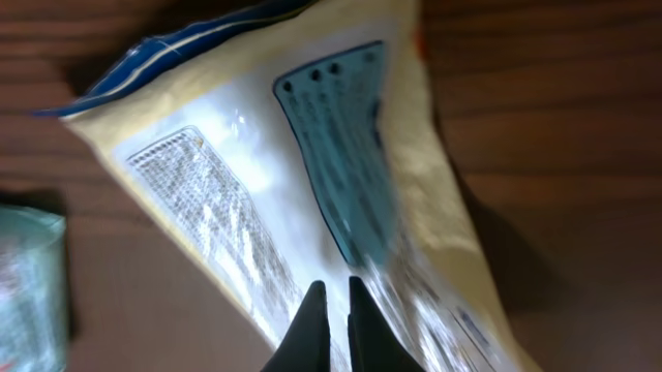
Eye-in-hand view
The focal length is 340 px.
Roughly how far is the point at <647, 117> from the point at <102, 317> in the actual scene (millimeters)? 279
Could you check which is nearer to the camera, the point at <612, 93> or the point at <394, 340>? point at <394, 340>
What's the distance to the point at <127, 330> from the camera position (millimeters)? 195
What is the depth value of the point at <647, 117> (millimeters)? 130
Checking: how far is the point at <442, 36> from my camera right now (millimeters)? 115
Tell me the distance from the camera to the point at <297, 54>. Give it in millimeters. 117
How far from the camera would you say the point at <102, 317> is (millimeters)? 190
